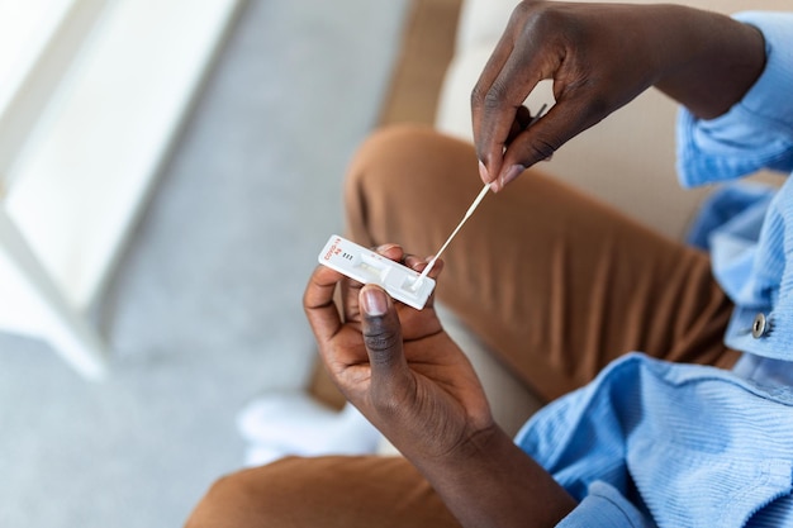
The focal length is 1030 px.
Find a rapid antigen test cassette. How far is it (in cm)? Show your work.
Pixel: (376, 271)
Edge pixels: (324, 247), (428, 295)
Size in the image = √((428 − 324)² + (295 − 247)²) = 115 px
Physical size ≈ 6.7 cm
Depth = focal length × physical size ÷ size in the image = 1030 × 6.7 ÷ 115 = 60.0 cm
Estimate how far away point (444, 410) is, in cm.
60.5
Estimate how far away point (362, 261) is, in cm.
60.8
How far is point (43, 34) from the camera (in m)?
0.79
